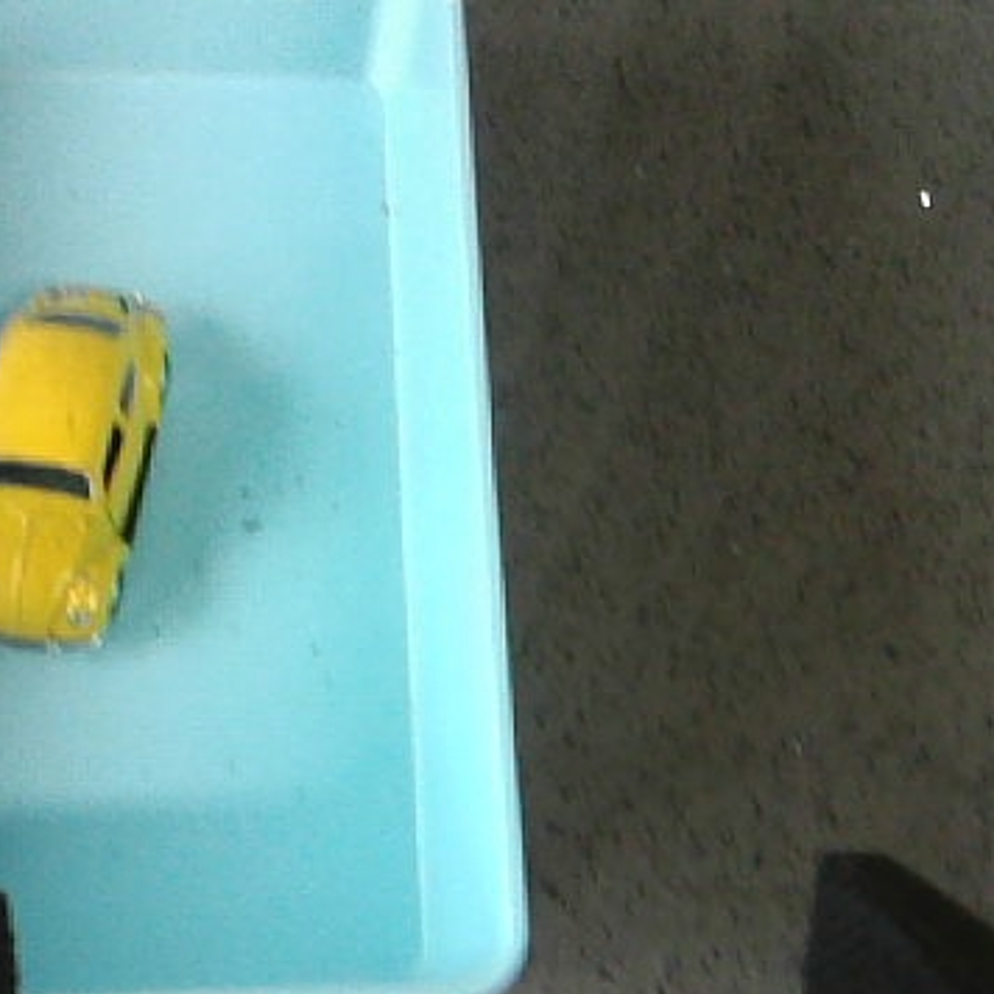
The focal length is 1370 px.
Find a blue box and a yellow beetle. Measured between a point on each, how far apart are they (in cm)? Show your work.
Blue box: pixel (238, 811), depth ≈ 37.5 cm
Yellow beetle: pixel (34, 551), depth ≈ 36.0 cm
Difference in the image plane ≈ 8.7 cm
Depth difference = 37.5 - 36.0 = 1.5 cm
Straight-line distance = √(difference in the image plane² + depth difference²) = √(8.7² + 1.5²) = 8.8 cm
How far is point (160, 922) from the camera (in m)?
0.364
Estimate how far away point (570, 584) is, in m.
0.412
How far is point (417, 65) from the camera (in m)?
0.406
